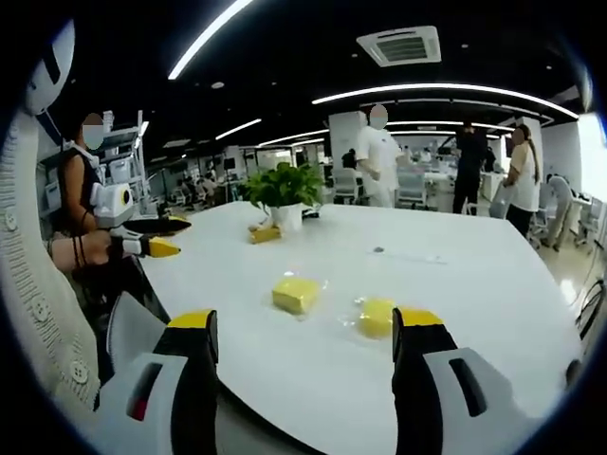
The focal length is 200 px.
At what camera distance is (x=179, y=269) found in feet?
2.12

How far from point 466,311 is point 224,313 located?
0.56 m

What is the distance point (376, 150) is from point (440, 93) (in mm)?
3957

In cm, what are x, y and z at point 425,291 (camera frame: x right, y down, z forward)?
(29.4, 16.5, 40.6)

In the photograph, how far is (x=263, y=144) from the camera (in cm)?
542.5

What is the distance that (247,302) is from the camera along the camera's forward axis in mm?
461

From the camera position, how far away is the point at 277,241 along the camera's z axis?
2.760 feet

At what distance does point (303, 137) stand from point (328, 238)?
17.160 feet

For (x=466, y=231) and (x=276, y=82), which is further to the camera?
(x=276, y=82)

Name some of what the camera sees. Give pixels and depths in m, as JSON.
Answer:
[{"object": "rounder block", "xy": [377, 317], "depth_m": 0.324}, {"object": "square block", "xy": [296, 294], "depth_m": 0.419}]

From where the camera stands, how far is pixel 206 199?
526.6 cm

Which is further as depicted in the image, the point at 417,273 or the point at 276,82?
the point at 276,82

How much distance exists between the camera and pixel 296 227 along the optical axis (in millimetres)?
942

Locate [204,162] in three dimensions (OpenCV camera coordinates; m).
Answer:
(-3.027, -1.856, 5.299)

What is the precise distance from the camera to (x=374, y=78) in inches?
113.63

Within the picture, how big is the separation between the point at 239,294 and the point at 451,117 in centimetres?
679.4

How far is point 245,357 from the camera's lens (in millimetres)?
295

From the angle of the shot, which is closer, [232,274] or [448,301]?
[448,301]
